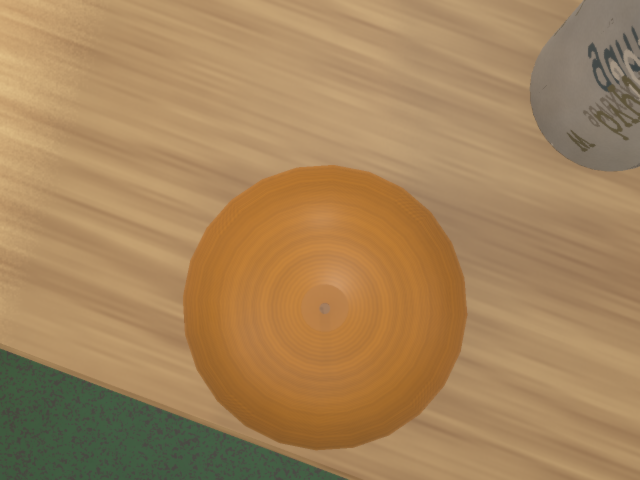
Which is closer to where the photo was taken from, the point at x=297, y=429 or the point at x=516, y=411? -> The point at x=297, y=429.
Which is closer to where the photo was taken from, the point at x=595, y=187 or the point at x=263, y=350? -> The point at x=263, y=350.
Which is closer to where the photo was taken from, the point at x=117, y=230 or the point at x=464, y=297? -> The point at x=464, y=297.
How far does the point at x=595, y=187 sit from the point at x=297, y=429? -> Roughly 5.3 inches.
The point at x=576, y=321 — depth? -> Roughly 11.0 inches.
